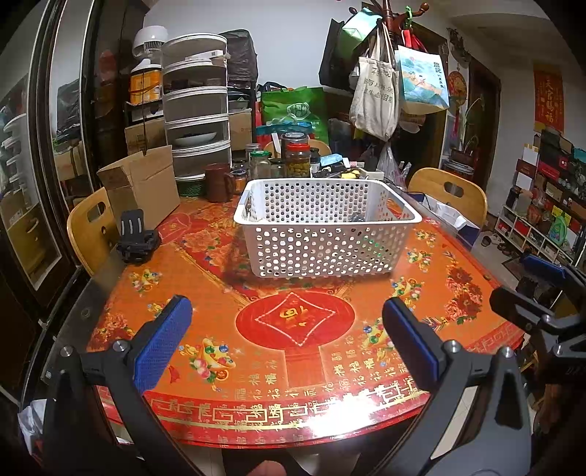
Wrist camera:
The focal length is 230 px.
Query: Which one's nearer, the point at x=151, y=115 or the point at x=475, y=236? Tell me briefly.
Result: The point at x=475, y=236 is nearer the lens.
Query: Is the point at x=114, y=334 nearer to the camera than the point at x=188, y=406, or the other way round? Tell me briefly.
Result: The point at x=188, y=406, by the look of it.
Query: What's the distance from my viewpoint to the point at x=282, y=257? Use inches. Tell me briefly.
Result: About 13.9 inches from the camera.
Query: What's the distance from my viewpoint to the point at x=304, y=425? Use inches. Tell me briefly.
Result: Around 7.1 inches.
